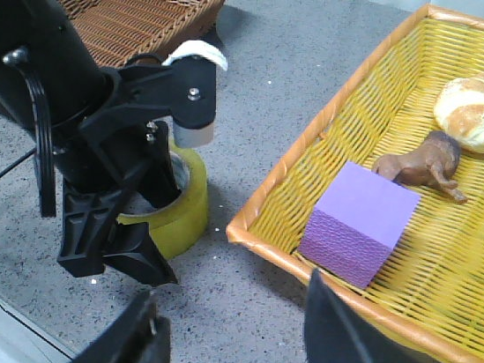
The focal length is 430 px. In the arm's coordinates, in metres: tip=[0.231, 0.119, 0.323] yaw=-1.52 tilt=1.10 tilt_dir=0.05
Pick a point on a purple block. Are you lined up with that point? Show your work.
Purple block: at (361, 216)
Where the gripper would land if lowered vertically: below the image
Gap right in the image ≈ 0.089 m
Gap up in the image ≈ 0.143 m
Image right, in the arm's axes = (cos(yaw), sin(yaw)) = (cos(-1.52), sin(-1.52)) = (0.051, -0.999)
Image up, in the arm's axes = (-sin(yaw), cos(yaw)) = (0.999, 0.051)
Move = gap right × image right + gap up × image up = 0.089 × (0.051, -0.999) + 0.143 × (0.999, 0.051) = (0.147, -0.082) m
New position = tip + move = (0.231, 0.119) + (0.147, -0.082) = (0.378, 0.037) m
Length of the move = √(0.147² + (-0.082)²) = 0.168 m
Lined up (within 0.02 m)? 0.168 ≥ 0.02, so no
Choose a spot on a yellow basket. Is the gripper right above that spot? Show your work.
Yellow basket: at (438, 297)
Where the gripper would land if lowered vertically: below the image
Gap right in the image ≈ 0.156 m
Gap up in the image ≈ 0.116 m
Image right, in the arm's axes = (cos(yaw), sin(yaw)) = (cos(-1.52), sin(-1.52)) = (0.051, -0.999)
Image up, in the arm's axes = (-sin(yaw), cos(yaw)) = (0.999, 0.051)
Move = gap right × image right + gap up × image up = 0.156 × (0.051, -0.999) + 0.116 × (0.999, 0.051) = (0.124, -0.150) m
New position = tip + move = (0.231, 0.119) + (0.124, -0.150) = (0.355, -0.031) m
Length of the move = √(0.124² + (-0.150)²) = 0.195 m
Lined up (within 0.02 m)? 0.195 ≥ 0.02, so no
